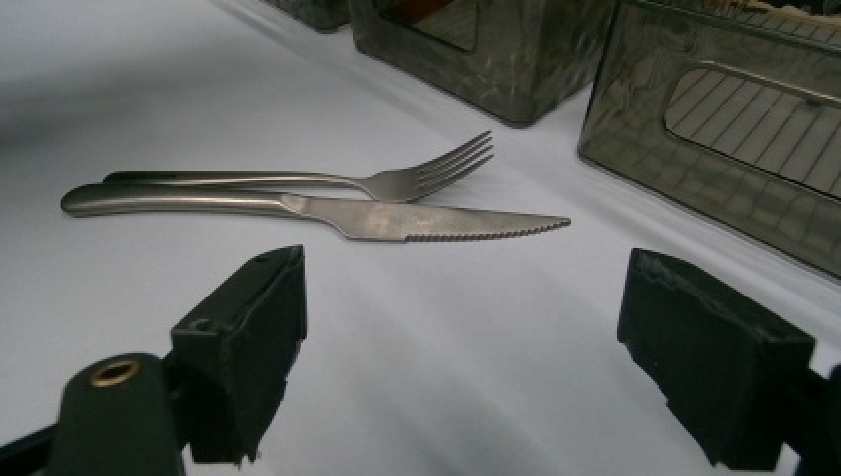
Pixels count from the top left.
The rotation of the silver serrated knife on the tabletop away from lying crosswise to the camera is 7 deg.
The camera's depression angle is 48 deg.
